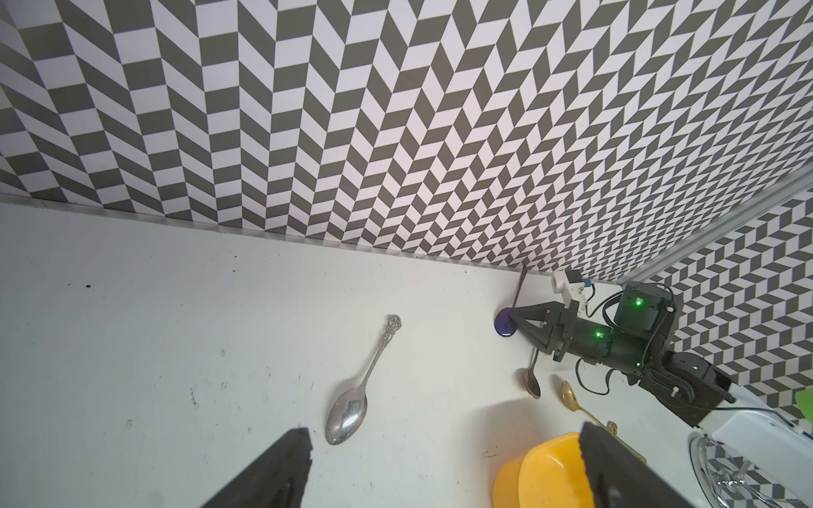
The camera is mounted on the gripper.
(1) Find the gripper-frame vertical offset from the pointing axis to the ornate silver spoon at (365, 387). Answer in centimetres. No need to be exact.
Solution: Down 18 centimetres
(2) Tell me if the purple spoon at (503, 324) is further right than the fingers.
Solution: Yes
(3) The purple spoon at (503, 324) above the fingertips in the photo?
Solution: Yes
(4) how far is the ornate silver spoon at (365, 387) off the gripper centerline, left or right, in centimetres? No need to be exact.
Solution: Left 8 centimetres
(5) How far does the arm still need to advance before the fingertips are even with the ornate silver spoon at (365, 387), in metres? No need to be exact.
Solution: About 0.18 metres
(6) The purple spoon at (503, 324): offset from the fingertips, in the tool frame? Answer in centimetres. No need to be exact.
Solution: Right 13 centimetres, down 22 centimetres, forward 35 centimetres
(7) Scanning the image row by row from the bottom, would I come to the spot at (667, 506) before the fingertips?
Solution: Yes
